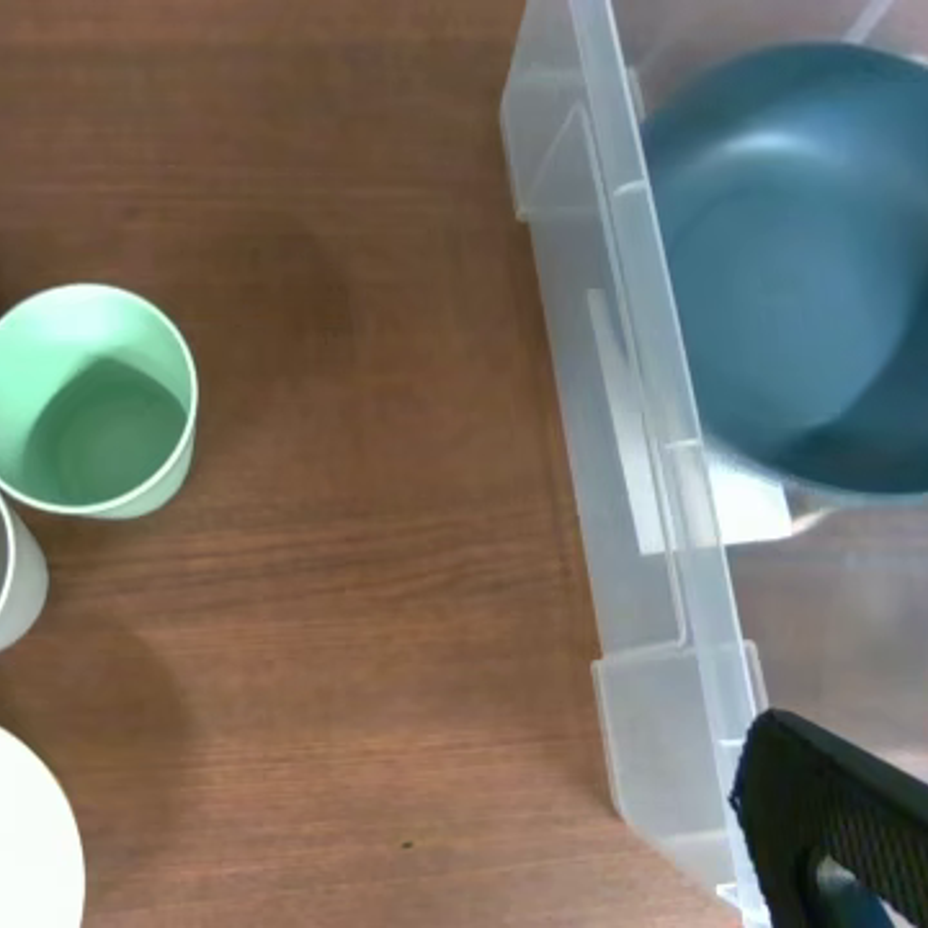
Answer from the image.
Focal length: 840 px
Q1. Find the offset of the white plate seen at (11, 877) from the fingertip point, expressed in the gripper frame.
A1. left 12.4 cm, down 19.8 cm, forward 13.7 cm

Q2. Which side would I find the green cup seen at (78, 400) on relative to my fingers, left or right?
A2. left

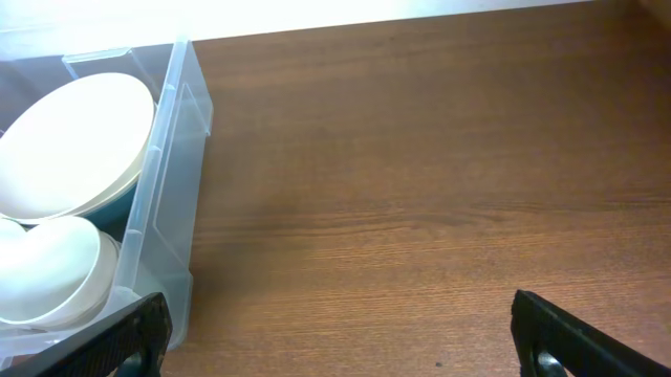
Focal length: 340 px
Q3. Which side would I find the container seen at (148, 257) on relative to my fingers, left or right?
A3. left

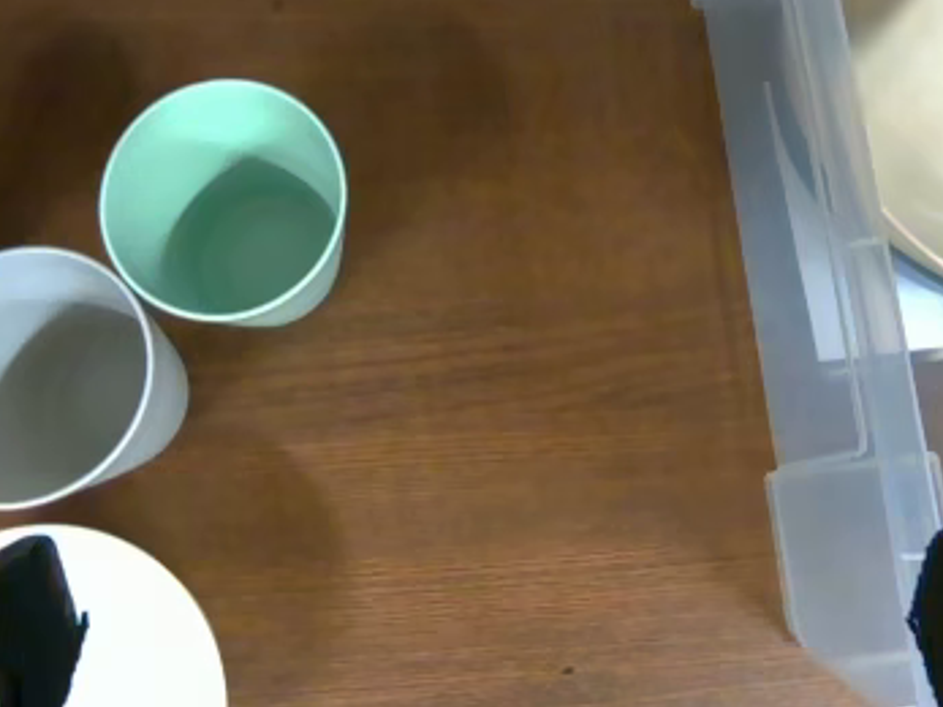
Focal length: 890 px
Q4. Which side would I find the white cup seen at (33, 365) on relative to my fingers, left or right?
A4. left

